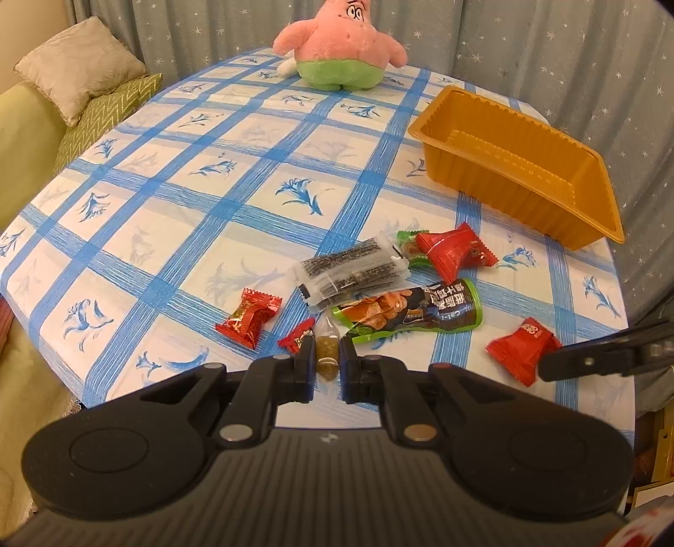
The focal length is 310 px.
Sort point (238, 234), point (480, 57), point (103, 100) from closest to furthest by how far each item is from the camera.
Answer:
point (238, 234) → point (480, 57) → point (103, 100)

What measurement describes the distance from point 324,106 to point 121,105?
0.734 meters

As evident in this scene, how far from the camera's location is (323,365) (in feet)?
0.438

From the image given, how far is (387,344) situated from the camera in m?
0.223

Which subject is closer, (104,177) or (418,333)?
(418,333)

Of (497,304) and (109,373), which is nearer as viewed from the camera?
(109,373)

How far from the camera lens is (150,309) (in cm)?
23.0

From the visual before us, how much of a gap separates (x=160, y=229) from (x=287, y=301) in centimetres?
15.9

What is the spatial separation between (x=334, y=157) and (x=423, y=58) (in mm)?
534

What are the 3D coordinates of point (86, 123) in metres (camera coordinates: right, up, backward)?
(-0.803, 0.475, -0.730)

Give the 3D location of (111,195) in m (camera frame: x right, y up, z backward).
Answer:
(-0.271, 0.088, -0.318)

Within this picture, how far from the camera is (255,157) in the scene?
0.365 metres

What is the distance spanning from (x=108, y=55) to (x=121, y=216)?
1.085 metres

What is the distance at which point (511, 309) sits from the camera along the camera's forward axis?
244 millimetres

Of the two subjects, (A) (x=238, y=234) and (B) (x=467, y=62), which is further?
(B) (x=467, y=62)

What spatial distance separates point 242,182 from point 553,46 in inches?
32.52

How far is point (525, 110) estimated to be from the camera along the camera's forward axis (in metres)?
0.578

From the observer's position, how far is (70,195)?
0.320m

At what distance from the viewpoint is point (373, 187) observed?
337 mm

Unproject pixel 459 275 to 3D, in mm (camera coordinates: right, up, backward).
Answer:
(117, -8, -265)

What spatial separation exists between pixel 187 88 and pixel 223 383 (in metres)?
0.640

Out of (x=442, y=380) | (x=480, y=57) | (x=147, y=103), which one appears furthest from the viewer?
(x=480, y=57)

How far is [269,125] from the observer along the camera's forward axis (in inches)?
16.47
